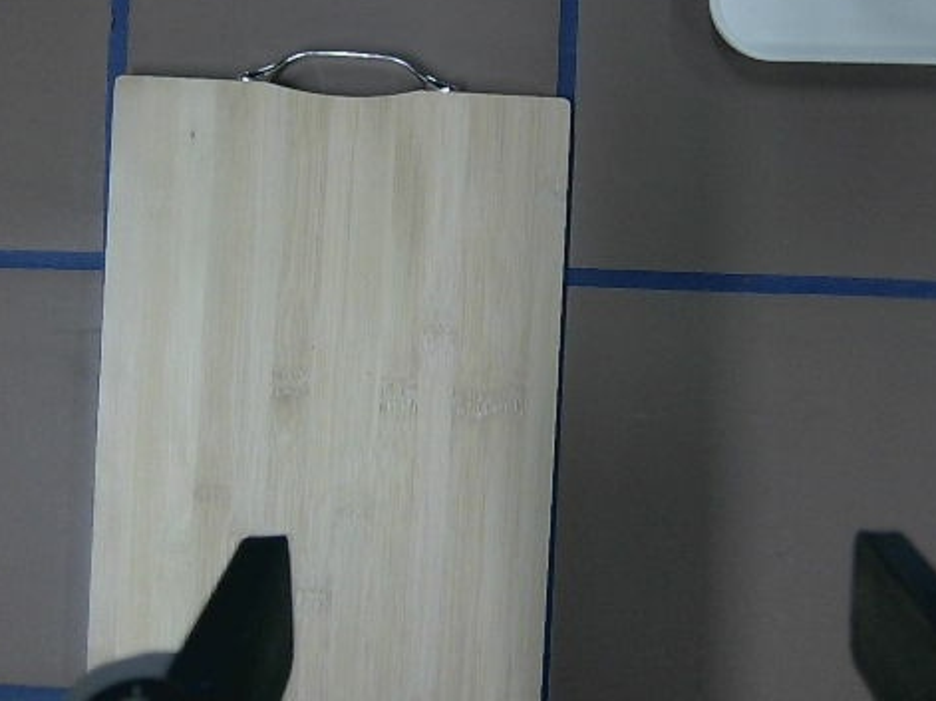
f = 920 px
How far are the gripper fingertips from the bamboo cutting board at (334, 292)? Around 13.6 in
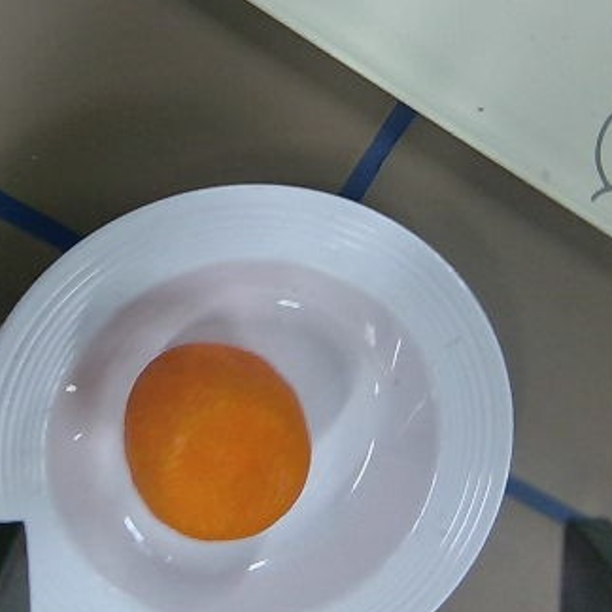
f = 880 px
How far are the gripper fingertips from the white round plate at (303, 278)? Around 7.8 in
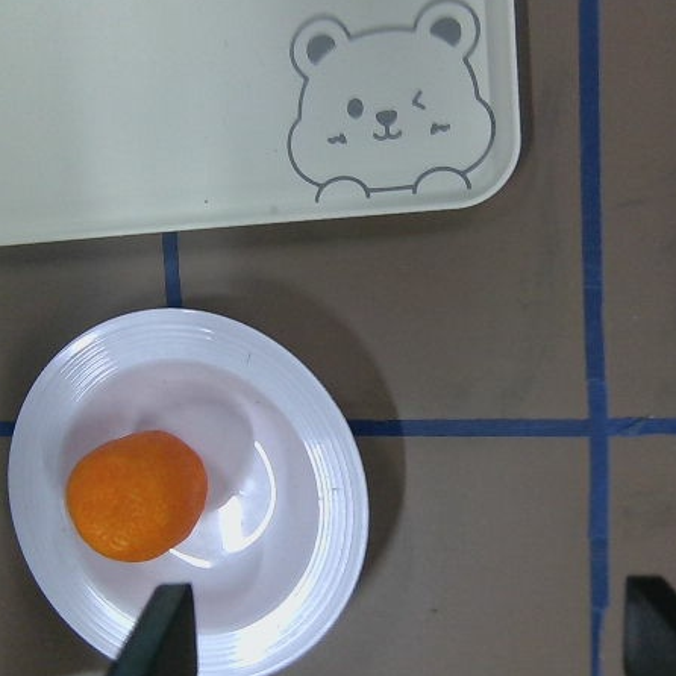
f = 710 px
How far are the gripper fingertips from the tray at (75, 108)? Around 15.0 in
